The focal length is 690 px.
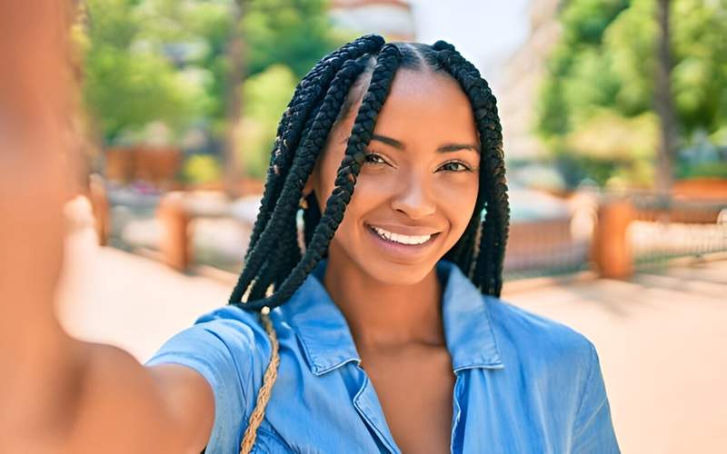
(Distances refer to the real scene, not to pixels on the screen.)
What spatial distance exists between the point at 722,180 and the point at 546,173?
6.77m

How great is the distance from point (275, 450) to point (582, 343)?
2.30 ft

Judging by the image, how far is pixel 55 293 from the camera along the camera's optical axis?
1.68ft

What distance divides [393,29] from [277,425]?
29.3 metres

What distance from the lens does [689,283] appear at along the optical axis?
26.3 ft

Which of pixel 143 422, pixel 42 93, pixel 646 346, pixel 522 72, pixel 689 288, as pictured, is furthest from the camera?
pixel 522 72

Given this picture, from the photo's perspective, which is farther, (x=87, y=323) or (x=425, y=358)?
(x=87, y=323)

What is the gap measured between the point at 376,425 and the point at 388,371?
19 cm

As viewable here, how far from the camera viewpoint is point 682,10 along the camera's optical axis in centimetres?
1585

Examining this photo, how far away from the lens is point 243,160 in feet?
71.7

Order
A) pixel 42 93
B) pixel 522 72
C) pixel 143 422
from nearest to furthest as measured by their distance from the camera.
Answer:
1. pixel 42 93
2. pixel 143 422
3. pixel 522 72

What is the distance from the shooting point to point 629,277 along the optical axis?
8.45 meters

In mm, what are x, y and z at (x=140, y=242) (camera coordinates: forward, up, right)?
(10539, -243, -3408)

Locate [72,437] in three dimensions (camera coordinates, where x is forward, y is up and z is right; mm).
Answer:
(584, -178, -247)

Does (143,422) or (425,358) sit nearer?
(143,422)

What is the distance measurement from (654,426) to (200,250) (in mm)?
6838

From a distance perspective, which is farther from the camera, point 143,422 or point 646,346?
point 646,346

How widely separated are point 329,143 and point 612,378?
408 cm

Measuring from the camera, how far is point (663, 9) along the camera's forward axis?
1341cm

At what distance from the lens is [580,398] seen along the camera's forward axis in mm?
1437

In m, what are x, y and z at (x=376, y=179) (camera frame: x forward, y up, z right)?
(1.32, 0.09, 0.03)

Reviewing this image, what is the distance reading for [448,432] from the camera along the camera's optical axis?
1310 millimetres

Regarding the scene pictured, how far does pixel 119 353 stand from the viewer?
0.72 metres
